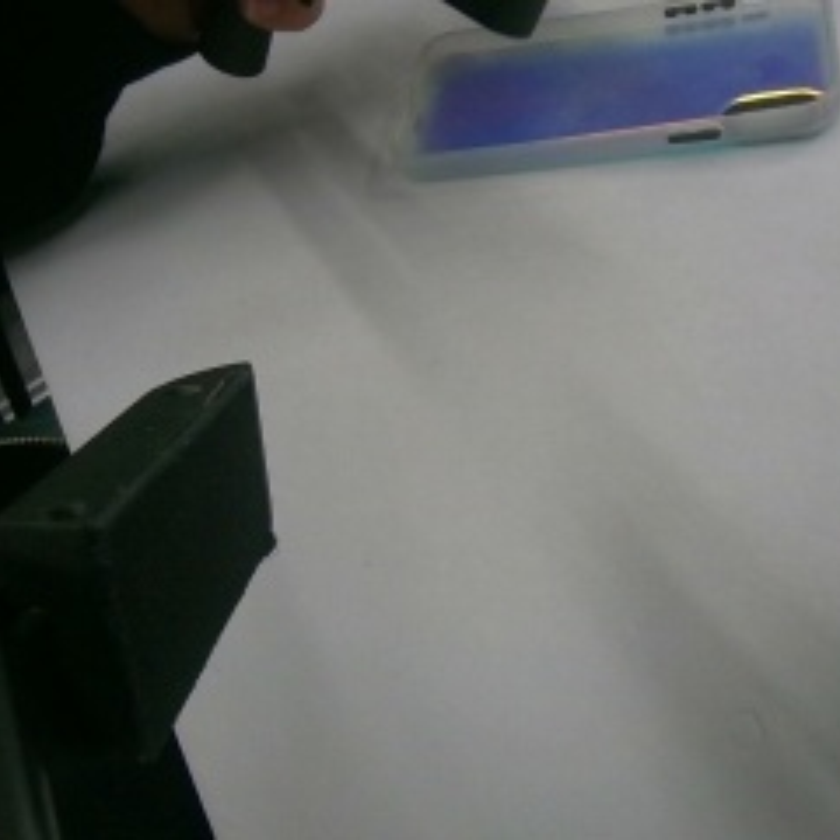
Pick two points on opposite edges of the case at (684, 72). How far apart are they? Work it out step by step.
Physical size ≈ 15.1 cm
Opposite edges: (413, 99), (838, 58)
Size in the image = √((838 - 413)² + (99 - 58)²) = 427 px
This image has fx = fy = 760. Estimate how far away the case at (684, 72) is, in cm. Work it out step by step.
Depth = focal length · physical size / size in the image = 760 · 15.1 / 427 = 26.9 cm
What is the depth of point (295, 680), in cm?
17.3
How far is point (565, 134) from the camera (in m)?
0.258
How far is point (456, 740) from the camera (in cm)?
15.7
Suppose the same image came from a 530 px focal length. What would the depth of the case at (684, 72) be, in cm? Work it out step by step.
Depth = focal length · physical size / size in the image = 530 · 15.1 / 427 = 18.7 cm
